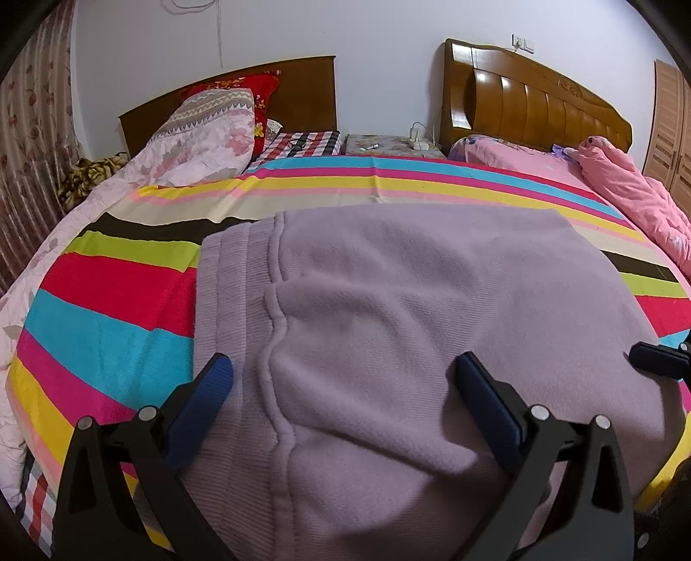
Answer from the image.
Where in the image can you see the lilac fleece pants?
=> (388, 311)
Say how far the ribbed waistband near (225, 284) is from the surface at (428, 262). Round it.
=> 11 cm
Depth-wise, which is further back, the surface at (290, 350) or the bedside table?
=> the bedside table
Point to a floral quilt.
=> (194, 143)
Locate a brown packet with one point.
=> not in this picture
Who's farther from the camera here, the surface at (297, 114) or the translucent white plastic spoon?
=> not in view
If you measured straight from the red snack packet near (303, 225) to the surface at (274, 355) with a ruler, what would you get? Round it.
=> not in frame
